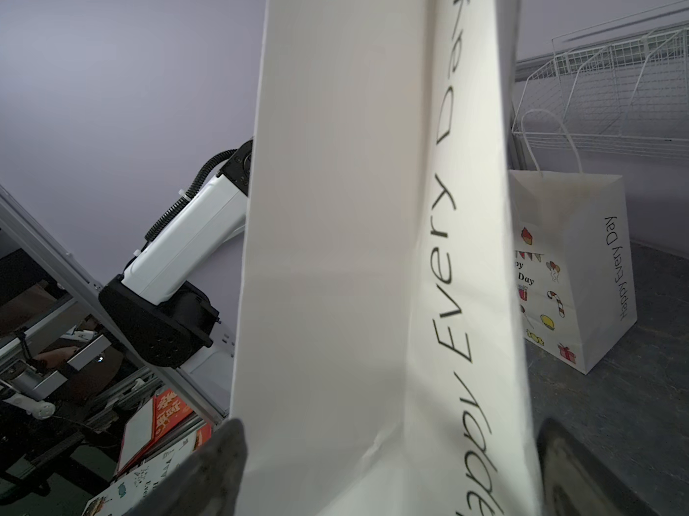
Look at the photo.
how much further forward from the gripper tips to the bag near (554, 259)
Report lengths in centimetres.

35.0 centimetres

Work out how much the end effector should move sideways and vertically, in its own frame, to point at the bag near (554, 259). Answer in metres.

right by 0.230 metres / down by 0.127 metres

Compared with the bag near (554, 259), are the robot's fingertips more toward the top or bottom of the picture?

bottom

